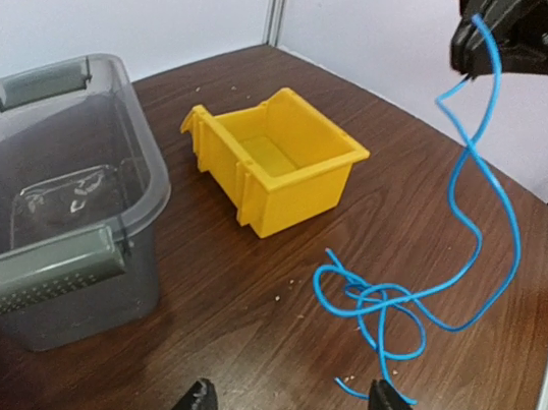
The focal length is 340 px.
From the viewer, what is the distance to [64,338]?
0.704ft

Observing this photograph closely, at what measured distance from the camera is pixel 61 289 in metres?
0.138

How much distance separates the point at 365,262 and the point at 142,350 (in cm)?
21.9

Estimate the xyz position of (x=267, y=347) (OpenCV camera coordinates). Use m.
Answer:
(-0.006, 0.112, 0.254)

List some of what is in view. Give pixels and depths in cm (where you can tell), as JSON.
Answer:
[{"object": "yellow plastic bin", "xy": [290, 195], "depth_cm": 30.3}, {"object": "blue cable", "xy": [367, 292]}, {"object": "smoky-grey tub", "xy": [46, 189], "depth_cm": 33.1}]

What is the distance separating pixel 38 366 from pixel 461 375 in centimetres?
35.8

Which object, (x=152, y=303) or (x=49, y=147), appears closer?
(x=152, y=303)

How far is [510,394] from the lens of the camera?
23.3cm

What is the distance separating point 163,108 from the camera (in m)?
0.474

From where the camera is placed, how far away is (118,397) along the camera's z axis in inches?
8.10

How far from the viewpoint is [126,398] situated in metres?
0.207

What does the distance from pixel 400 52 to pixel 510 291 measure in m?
0.480

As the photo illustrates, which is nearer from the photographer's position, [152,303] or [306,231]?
[152,303]

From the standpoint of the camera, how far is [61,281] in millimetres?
133

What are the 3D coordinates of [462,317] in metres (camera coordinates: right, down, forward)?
(0.187, 0.111, 0.291)

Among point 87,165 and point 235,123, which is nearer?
point 87,165

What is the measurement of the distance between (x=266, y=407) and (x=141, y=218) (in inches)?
6.42

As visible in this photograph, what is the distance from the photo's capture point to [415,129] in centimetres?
53.6
